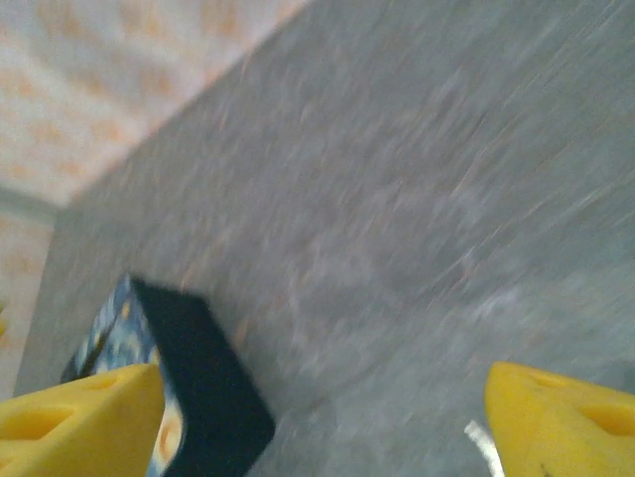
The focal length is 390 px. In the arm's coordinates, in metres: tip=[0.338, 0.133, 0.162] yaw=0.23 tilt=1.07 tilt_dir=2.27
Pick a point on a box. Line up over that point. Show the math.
Box: at (203, 397)
Going straight down, the gripper lands at: (504, 399)
Gap right in the image ~ -0.168 m
Gap up in the image ~ 0.003 m
Image right, in the arm's axes = (cos(yaw), sin(yaw)) = (cos(0.23), sin(0.23)) = (0.974, 0.228)
Image up, in the arm's axes = (-sin(yaw), cos(yaw)) = (-0.228, 0.974)
Move = gap right * image right + gap up * image up = -0.168 * (0.974, 0.228) + 0.003 * (-0.228, 0.974) = (-0.164, -0.035) m
New position = tip + move = (0.338, 0.133) + (-0.164, -0.035) = (0.174, 0.098) m
Length of the move = sqrt((-0.164)**2 + (-0.035)**2) = 0.168 m
Lined up before the move (within 0.02 m)? 0.168 >= 0.02, so no
